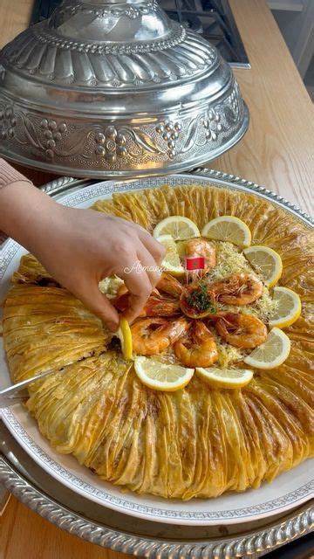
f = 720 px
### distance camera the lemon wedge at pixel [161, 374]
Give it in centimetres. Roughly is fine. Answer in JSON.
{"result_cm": 73}

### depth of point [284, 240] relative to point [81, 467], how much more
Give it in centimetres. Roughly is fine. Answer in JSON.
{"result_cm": 21}

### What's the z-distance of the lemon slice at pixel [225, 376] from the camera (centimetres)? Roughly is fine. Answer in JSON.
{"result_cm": 73}

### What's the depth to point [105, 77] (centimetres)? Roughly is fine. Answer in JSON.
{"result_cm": 92}

